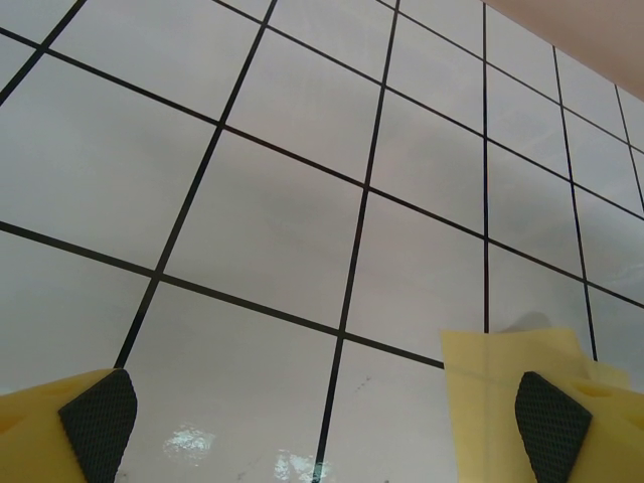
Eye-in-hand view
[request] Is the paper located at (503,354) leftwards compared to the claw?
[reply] No
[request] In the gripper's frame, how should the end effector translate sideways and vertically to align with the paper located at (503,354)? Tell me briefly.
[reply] You'd move 12 cm right and 10 cm down.
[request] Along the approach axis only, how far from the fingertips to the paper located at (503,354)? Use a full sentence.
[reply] Ignoring sideways offset, the paper located at (503,354) is ahead of the fingertips along the approach axis by 13 cm.
